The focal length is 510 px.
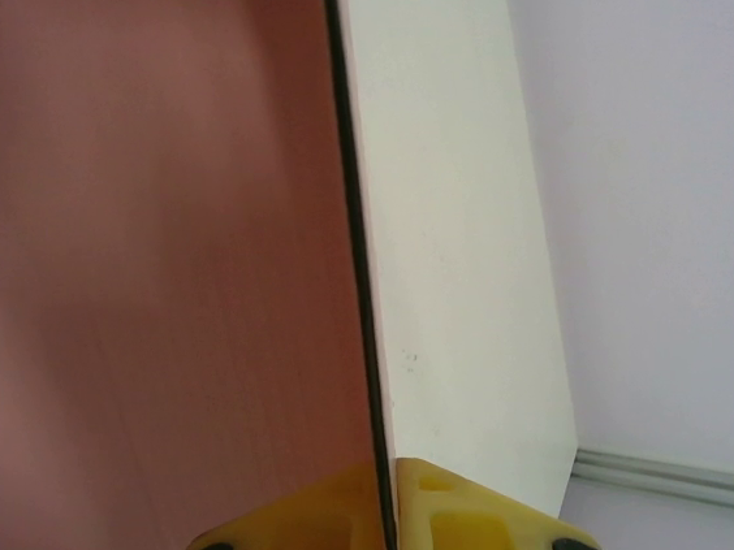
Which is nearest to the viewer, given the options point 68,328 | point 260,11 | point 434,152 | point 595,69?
point 68,328

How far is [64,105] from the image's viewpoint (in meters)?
0.133

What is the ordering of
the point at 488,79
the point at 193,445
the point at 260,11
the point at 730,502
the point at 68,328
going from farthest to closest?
the point at 730,502 > the point at 488,79 > the point at 260,11 > the point at 193,445 > the point at 68,328

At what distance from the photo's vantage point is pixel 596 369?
21.73 inches

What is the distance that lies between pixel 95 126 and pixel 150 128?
16mm

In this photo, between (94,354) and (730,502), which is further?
(730,502)

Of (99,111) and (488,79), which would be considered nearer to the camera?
(99,111)

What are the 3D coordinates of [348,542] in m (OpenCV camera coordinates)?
(-0.003, 0.037, 0.070)

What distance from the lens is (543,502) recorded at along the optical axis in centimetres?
48.4

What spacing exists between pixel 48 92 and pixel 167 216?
0.140 feet

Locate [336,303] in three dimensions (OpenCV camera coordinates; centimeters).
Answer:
(-1.3, 1.2, 22.0)

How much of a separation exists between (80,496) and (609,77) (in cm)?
44.9

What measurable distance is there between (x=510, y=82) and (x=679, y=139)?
0.480ft

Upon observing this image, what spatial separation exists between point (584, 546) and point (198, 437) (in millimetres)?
130

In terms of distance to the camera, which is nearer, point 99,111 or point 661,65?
point 99,111

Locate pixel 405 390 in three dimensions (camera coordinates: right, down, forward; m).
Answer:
(0.021, 0.063, 0.274)

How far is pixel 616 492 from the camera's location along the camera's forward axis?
595mm

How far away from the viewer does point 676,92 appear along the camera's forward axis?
39.3cm

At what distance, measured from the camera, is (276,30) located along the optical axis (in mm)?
191

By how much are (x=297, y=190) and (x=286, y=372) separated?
7.1cm

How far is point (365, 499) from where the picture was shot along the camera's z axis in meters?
0.075

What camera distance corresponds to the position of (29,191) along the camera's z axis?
4.98 inches

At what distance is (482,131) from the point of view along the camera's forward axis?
360mm
